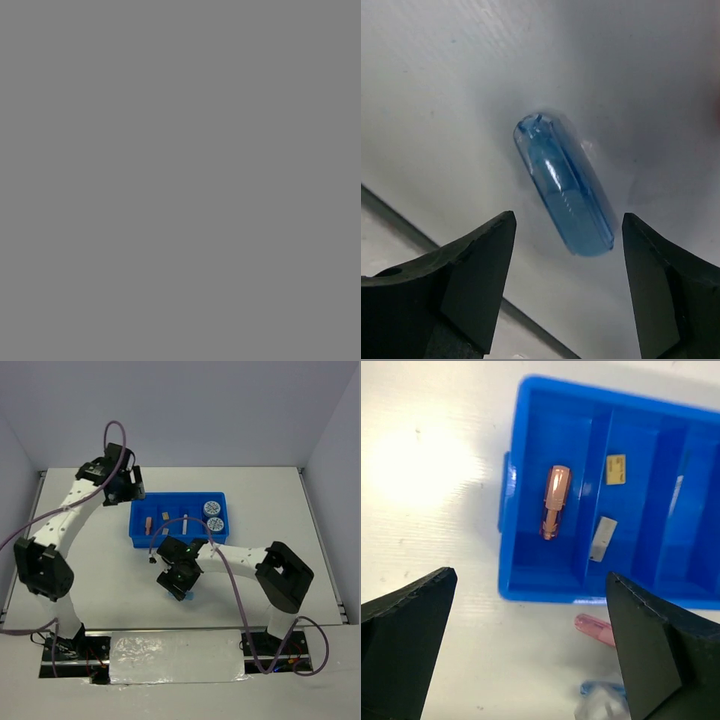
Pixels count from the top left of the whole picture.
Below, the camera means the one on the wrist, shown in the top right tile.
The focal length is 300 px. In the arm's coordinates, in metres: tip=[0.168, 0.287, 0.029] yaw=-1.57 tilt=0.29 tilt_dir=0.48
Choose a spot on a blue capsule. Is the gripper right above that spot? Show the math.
Blue capsule: pixel (564, 187)
Where the gripper would land: (568, 213)
Gap right in the image: about -0.001 m
Gap up in the image: about 0.017 m
Image right, in the arm's axes = (cos(yaw), sin(yaw)) = (cos(-1.57), sin(-1.57)) = (0.001, -1.000)
Image up, in the arm's axes = (-sin(yaw), cos(yaw)) = (1.000, 0.001)
Move = gap right * image right + gap up * image up = -0.001 * (0.001, -1.000) + 0.017 * (1.000, 0.001) = (0.017, 0.001) m
New position = tip + move = (0.168, 0.287) + (0.017, 0.001) = (0.185, 0.288) m
Length of the move = sqrt(0.017^2 + 0.001^2) = 0.017 m
Lined up (within 0.02 m)? 0.017 < 0.02, so yes
